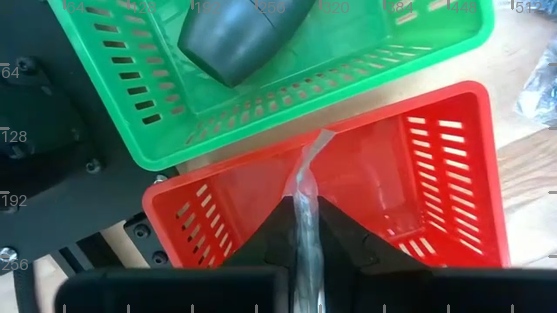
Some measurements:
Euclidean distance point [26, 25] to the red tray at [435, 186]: 231 mm
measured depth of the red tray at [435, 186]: 161 mm
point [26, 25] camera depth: 139 mm
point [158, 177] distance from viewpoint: 154 mm
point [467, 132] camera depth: 125 mm
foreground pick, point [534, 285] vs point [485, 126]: Point [534, 285]
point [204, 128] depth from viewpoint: 136 mm
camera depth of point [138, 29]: 138 mm
